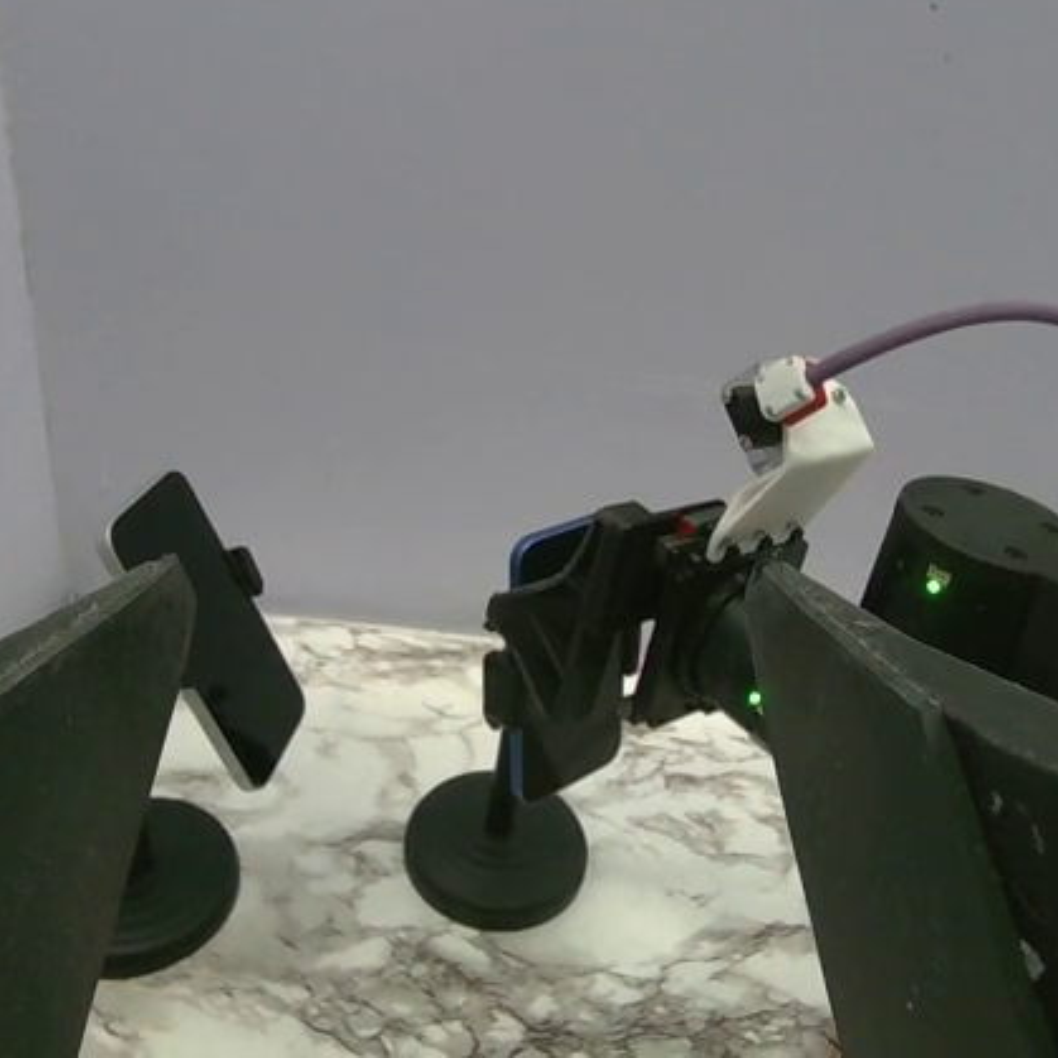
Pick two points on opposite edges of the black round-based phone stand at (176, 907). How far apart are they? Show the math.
Actual span ≈ 9.3 cm
Edges: (158, 972), (204, 811)
Apparent span = √((204 - 158)² + (972 - 811)²) = 167 px
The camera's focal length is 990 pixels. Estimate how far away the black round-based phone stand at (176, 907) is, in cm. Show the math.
Depth = focal length · actual span / apparent span = 990 · 9.3 / 167 = 55.1 cm
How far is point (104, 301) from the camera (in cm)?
70.0
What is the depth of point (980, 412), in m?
0.693
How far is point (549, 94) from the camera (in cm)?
61.9
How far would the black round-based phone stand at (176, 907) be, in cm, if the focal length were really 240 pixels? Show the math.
Depth = focal length · actual span / apparent span = 240 · 9.3 / 167 = 13.4 cm
